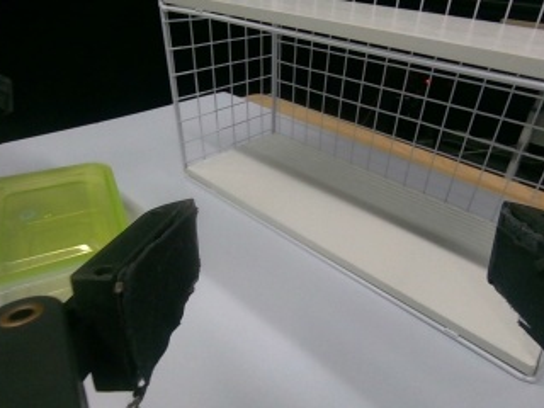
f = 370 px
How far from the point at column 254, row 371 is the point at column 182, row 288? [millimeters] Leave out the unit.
181
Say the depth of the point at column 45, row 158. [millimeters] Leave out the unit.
489
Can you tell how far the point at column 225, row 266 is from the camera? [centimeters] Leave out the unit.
33.2
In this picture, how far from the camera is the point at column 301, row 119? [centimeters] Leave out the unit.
58.4
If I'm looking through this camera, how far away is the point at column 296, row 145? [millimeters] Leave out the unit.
504
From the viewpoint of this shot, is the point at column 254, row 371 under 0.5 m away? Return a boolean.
True
